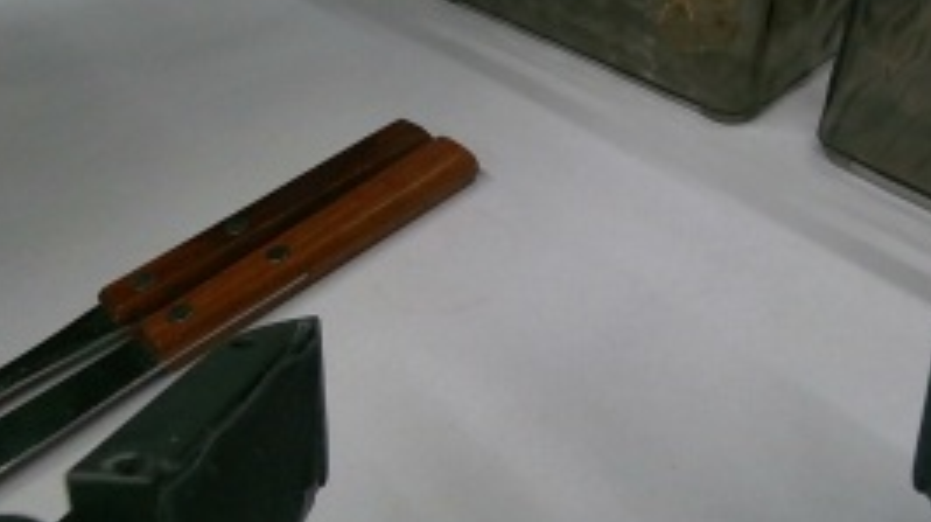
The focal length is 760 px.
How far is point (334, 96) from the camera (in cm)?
25.8
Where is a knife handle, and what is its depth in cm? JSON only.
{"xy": [208, 253], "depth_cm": 19.2}
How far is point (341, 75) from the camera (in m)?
0.267
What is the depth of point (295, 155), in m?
0.236
